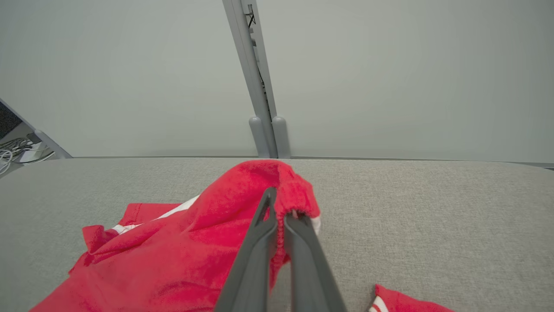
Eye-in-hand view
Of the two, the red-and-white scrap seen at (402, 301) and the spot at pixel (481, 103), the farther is the spot at pixel (481, 103).
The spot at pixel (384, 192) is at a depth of 0.261 m.
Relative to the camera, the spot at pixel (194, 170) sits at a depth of 0.341 m.
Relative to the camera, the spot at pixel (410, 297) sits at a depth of 0.176 m.
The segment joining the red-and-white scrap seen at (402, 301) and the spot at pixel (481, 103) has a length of 0.524 m.
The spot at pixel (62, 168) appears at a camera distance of 0.411 m.
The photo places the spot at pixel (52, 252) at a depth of 0.258 m.
